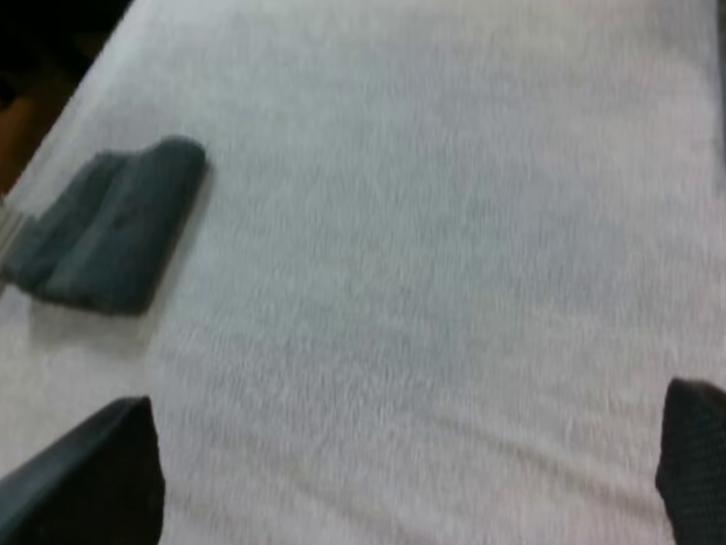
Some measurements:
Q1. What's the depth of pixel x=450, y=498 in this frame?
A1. 408 mm

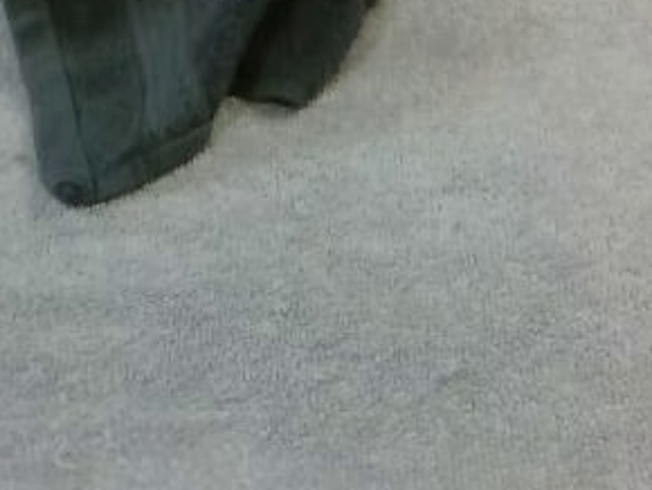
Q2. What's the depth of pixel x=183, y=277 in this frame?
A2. 464 mm

